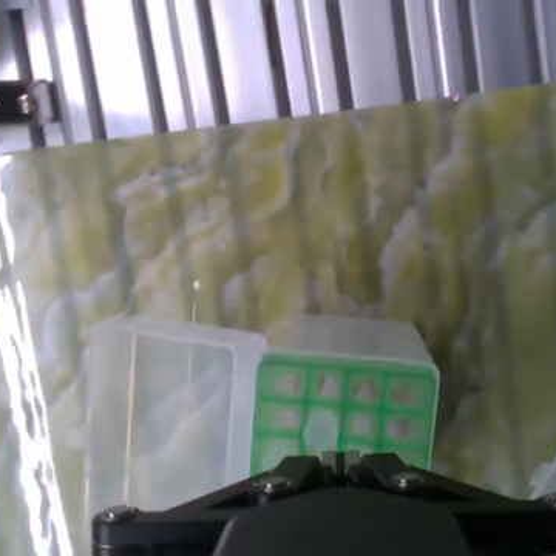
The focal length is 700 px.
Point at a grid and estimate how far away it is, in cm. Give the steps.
Location: (337, 403)
Edges: (255, 413), (432, 424)
Size in the image = √((432 - 255)² + (424 - 413)²) = 177 px
Actual size ≈ 8.1 cm
Depth = focal length · actual size / size in the image = 700 · 8.1 / 177 = 32.0 cm
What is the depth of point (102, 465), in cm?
46.9
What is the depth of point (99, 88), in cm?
44.3
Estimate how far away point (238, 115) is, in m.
0.44
